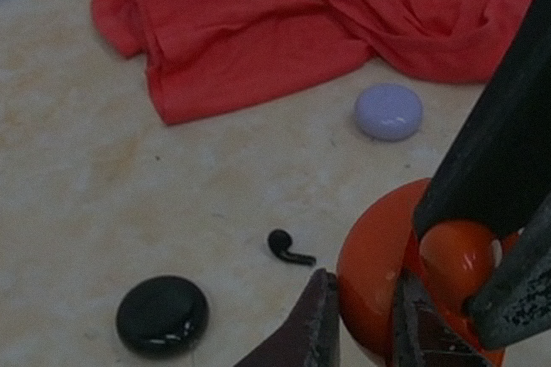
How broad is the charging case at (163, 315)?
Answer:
Maybe 1.9 inches.
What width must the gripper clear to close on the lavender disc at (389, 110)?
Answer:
Maybe 1.9 inches.
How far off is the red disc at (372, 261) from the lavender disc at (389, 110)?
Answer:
Somewhere around 13.2 inches.
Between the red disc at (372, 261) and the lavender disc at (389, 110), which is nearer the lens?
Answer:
The nearer one is the red disc.
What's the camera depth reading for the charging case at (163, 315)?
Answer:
About 13.8 inches from the camera.
